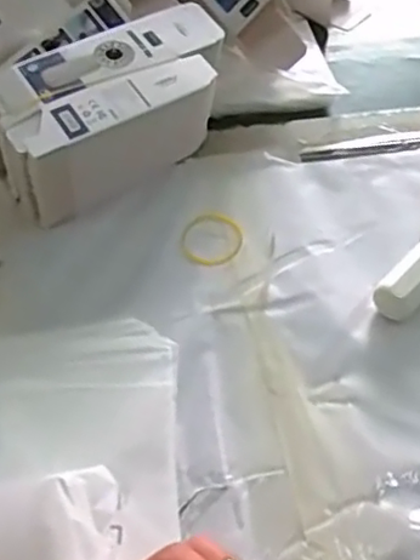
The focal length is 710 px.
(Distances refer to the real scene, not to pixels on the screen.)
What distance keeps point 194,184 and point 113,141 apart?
8.7cm

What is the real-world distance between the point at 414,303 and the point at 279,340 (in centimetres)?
9.6

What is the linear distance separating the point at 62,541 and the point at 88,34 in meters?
0.391

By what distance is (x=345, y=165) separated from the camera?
588 millimetres

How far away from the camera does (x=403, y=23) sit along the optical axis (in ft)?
2.601

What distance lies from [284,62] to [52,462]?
1.322ft

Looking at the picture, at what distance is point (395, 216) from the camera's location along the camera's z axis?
21.81 inches

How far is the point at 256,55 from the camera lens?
0.635 meters

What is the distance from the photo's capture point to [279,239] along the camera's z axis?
537 millimetres

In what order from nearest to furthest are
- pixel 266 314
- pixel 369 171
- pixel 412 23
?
pixel 266 314
pixel 369 171
pixel 412 23

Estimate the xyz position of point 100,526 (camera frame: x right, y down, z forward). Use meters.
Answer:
(-0.061, 0.137, 0.403)

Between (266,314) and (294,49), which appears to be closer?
(266,314)

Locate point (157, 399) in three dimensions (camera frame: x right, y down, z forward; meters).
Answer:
(-0.034, 0.076, 0.460)

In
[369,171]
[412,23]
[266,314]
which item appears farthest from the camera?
[412,23]

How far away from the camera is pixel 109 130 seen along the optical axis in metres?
0.504

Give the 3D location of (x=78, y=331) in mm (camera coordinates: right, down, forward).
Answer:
(-91, 35, 490)

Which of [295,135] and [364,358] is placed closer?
[364,358]

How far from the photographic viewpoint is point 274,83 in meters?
0.646

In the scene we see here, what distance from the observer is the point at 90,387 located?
46.4cm

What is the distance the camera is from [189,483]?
430 millimetres

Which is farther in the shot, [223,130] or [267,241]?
[223,130]

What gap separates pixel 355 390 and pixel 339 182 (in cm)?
18.7

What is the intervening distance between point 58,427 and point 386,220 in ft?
0.953
